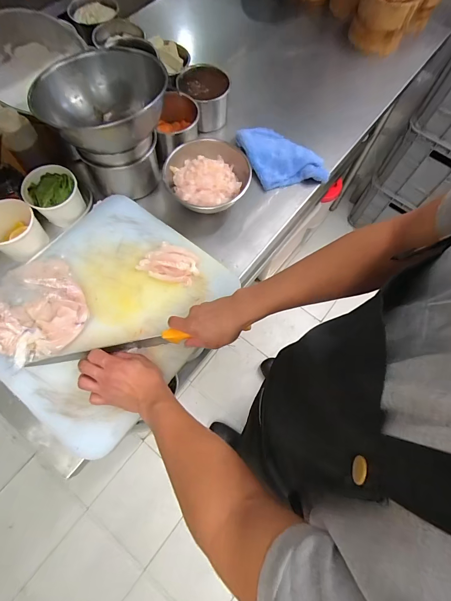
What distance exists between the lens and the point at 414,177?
122.0 cm

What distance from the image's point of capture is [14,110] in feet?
1.72

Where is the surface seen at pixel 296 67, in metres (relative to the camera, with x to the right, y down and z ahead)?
(0.212, -0.702, 0.928)

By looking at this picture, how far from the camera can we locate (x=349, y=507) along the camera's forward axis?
0.18 metres

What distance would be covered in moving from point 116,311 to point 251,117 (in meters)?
0.89

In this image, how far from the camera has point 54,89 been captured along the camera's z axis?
498 mm

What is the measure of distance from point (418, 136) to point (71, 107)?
3.704 ft

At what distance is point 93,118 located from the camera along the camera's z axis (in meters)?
0.57

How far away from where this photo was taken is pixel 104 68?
550 millimetres

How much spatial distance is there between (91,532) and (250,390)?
765mm

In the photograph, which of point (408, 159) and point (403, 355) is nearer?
point (403, 355)

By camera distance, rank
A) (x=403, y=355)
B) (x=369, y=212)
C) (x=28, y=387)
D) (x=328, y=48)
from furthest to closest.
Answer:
(x=369, y=212) > (x=328, y=48) > (x=28, y=387) > (x=403, y=355)

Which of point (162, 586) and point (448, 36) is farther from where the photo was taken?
point (162, 586)

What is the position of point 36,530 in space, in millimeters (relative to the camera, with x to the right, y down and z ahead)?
(-682, 830, 1111)

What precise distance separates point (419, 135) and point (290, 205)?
775 mm

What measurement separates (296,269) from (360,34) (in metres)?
0.82

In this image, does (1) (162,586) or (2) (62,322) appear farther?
(1) (162,586)

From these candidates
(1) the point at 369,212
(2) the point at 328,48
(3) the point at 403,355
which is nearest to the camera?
(3) the point at 403,355

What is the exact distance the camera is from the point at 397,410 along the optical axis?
0.17 meters

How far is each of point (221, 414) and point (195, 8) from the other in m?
1.48

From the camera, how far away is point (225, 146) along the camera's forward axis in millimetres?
645

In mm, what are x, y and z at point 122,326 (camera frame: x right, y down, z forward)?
(-181, 47, 541)

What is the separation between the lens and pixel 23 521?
3.687 feet
